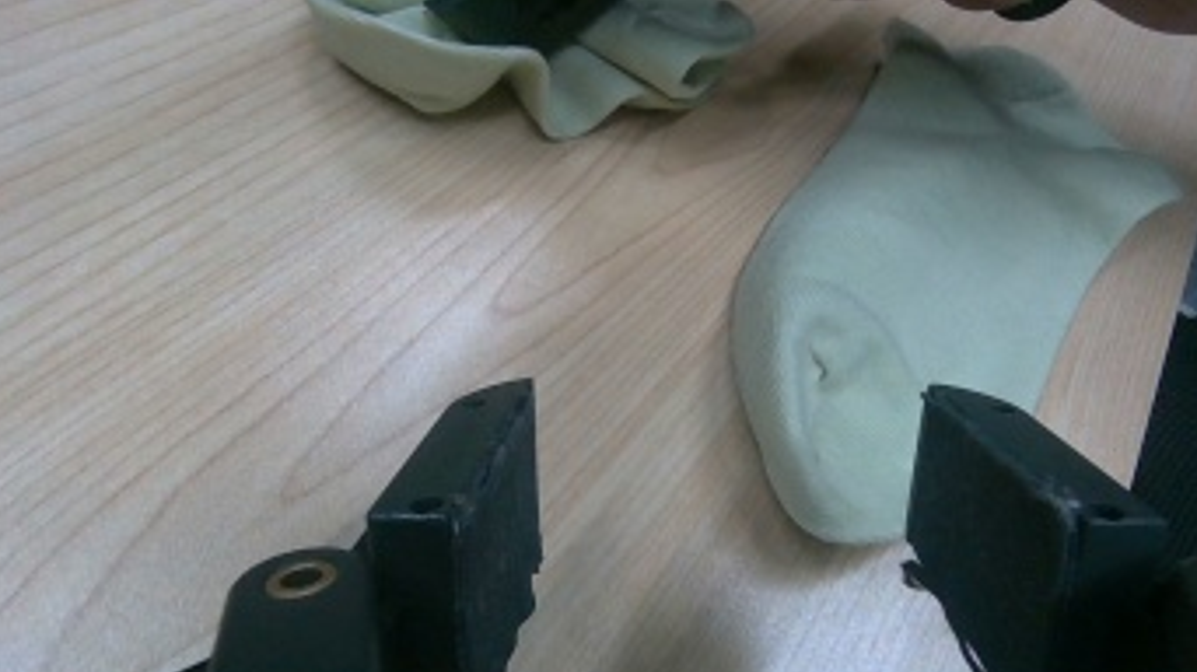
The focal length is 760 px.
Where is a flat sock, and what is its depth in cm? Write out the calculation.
Pixel: (939, 274)
Edge pixels: (786, 202), (1046, 380)
Span in pixels = √((1046 - 786)² + (380 - 202)²) = 315 px
True span ≈ 7.2 cm
Depth = focal length × true span / span in pixels = 760 × 7.2 / 315 = 17.4 cm
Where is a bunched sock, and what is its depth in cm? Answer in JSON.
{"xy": [617, 64], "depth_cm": 17.7}
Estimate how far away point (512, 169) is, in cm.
16.6
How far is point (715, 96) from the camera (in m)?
0.198
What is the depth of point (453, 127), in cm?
16.8
